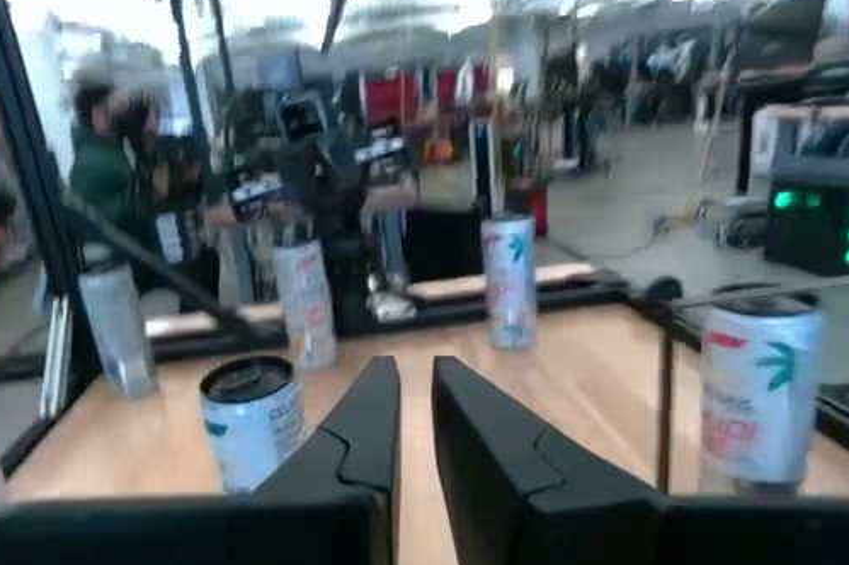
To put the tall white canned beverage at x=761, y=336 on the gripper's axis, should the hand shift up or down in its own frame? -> down
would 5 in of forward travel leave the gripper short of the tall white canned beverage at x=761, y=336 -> yes
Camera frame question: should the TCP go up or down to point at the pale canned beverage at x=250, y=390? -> down
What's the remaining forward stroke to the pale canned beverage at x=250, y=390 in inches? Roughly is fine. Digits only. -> 6
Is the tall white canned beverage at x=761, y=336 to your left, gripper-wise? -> no
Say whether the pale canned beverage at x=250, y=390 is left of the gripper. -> yes
